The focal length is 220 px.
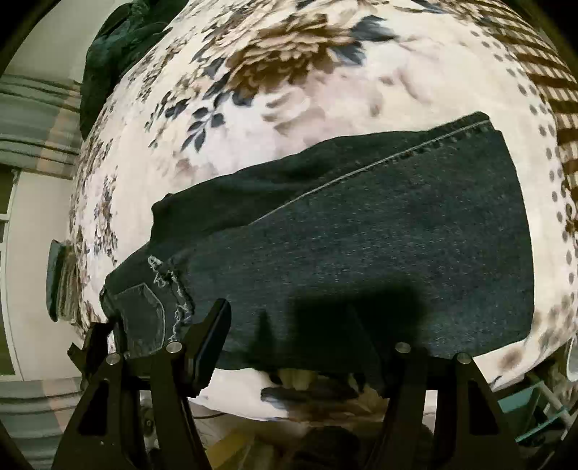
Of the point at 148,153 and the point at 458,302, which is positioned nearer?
the point at 458,302

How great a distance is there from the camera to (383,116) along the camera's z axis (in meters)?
0.158

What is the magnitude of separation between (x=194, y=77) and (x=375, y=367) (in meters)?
0.471

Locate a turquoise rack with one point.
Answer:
[535,409]

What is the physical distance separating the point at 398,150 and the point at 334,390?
9.36 inches

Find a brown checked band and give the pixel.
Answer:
(542, 54)

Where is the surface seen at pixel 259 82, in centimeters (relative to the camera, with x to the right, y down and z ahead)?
(-3.1, -20.1, 22.1)

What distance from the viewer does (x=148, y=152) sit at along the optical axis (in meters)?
0.346

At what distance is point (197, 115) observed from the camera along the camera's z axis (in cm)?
27.6

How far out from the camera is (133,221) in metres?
0.360

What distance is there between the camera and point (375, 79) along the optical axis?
15.8 centimetres

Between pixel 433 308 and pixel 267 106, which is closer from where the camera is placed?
pixel 433 308

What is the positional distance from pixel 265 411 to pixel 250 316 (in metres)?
0.169

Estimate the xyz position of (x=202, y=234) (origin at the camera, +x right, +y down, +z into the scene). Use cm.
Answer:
(-9.2, -1.2, 23.7)

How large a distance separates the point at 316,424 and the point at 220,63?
554 millimetres

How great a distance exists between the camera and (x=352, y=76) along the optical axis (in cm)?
16.8

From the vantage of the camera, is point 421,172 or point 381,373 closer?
point 381,373

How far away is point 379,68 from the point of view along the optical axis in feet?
0.508

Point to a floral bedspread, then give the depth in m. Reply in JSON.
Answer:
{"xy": [289, 72], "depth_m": 0.201}

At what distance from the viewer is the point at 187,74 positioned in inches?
12.50
